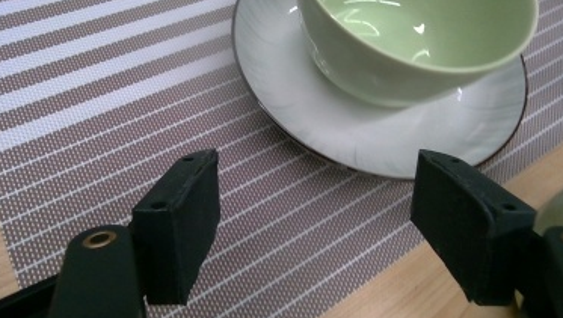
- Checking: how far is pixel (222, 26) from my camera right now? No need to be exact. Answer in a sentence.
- The camera sees pixel (222, 26) at a depth of 22 centimeters.
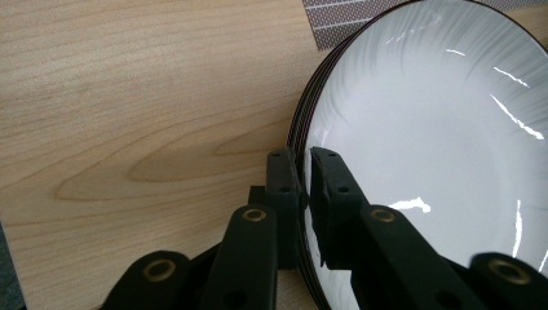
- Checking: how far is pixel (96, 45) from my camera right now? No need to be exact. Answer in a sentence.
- The camera sees pixel (96, 45) at a depth of 13 centimeters.
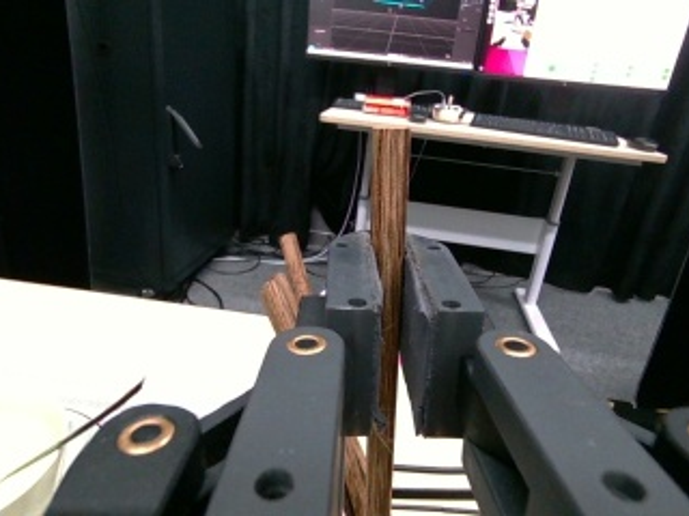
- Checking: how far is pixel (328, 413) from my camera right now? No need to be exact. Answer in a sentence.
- The camera sees pixel (328, 413) at a depth of 6 centimeters.
